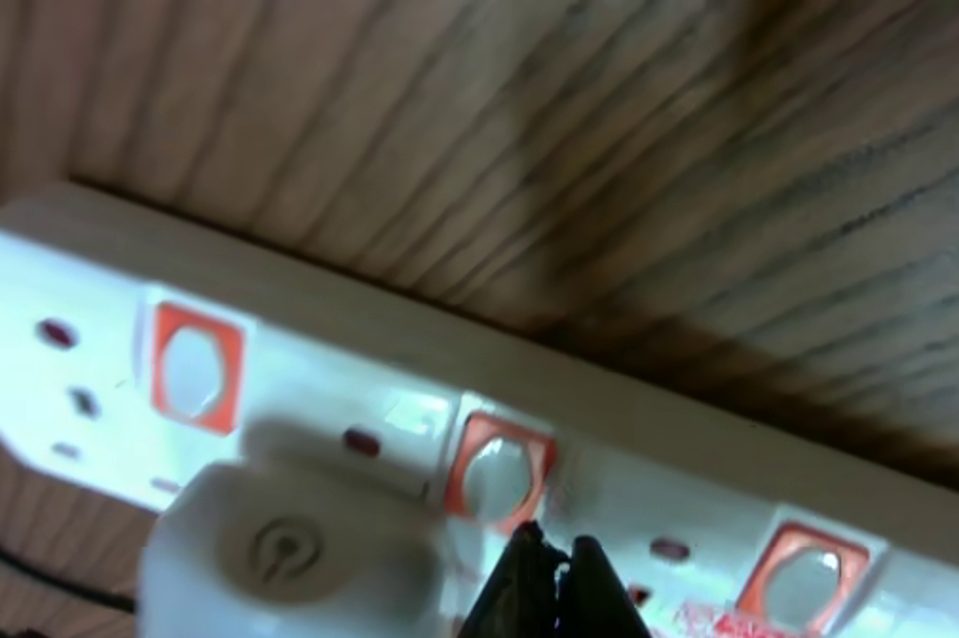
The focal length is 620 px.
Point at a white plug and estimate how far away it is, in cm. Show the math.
Position in the image: (291, 551)
Endpoints: (143, 574), (443, 574)
Span in pixels = 443 − 143 = 300 px
Real span ≈ 4.8 cm
Distance = focal length × real span ÷ span in pixels = 620 × 4.8 ÷ 300 = 9.9 cm
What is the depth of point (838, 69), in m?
0.07
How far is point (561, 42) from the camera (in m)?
0.08
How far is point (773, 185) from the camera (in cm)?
8.4
